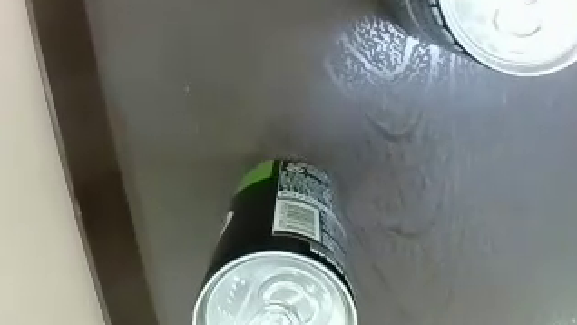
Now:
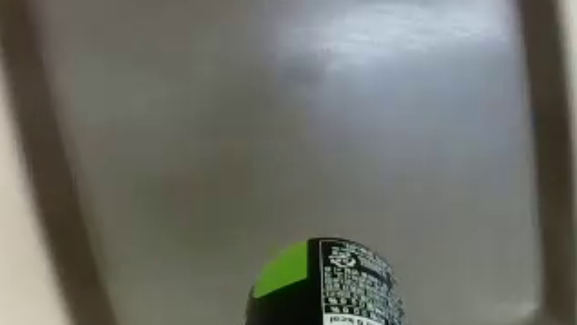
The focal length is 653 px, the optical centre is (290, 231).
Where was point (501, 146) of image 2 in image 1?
out of view
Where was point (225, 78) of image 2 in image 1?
hidden
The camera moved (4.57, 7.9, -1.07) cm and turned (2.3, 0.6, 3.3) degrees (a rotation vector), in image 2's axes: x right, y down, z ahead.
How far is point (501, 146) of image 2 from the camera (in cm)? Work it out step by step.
Same point in image 1: out of view, so can't triangulate
Depth ≈ 34.6 cm
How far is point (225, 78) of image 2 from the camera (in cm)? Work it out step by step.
Same point in image 1: hidden, so can't triangulate
Depth ≈ 33.0 cm
